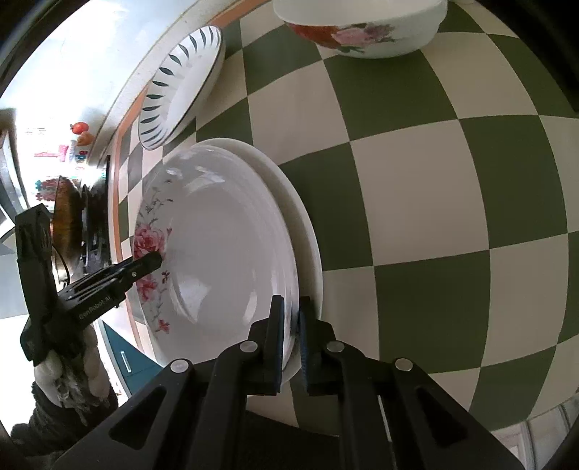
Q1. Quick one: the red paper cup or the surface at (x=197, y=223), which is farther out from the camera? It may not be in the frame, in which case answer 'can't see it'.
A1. can't see it

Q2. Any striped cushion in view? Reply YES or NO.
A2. NO

